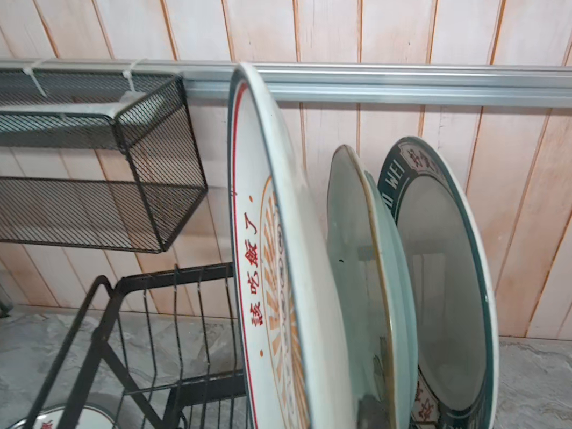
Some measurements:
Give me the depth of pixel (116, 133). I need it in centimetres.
approximately 30.7 cm
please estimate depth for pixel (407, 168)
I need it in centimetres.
approximately 24.4 cm
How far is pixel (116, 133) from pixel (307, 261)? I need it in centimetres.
approximately 28.0 cm
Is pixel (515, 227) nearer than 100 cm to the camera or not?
yep
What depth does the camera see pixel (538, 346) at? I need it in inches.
approximately 19.6 in
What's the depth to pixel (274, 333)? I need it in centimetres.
approximately 17.4 cm
